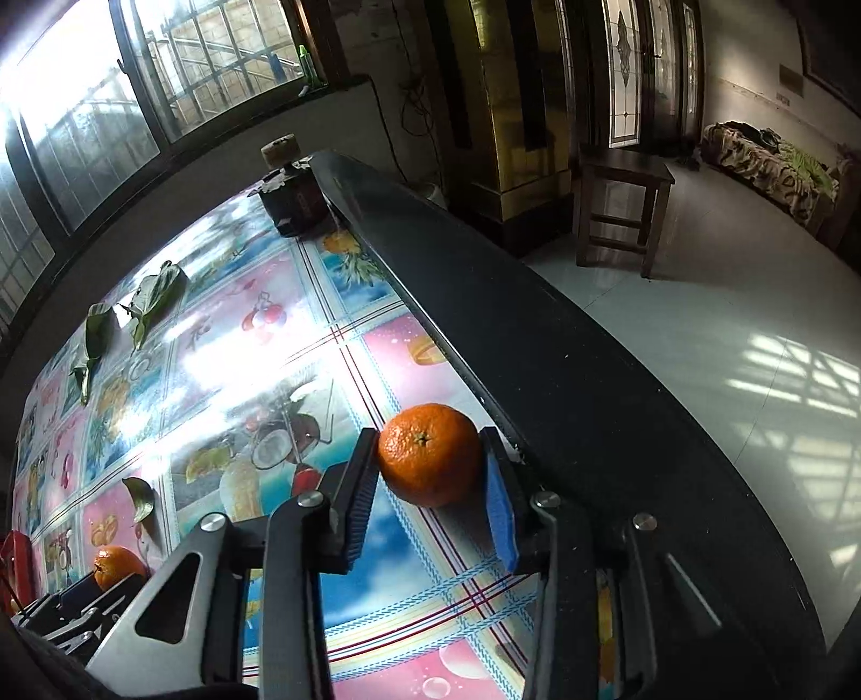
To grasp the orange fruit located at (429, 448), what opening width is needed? Approximately 3.4 centimeters.
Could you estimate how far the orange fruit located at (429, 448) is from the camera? 10.1 centimeters or so.
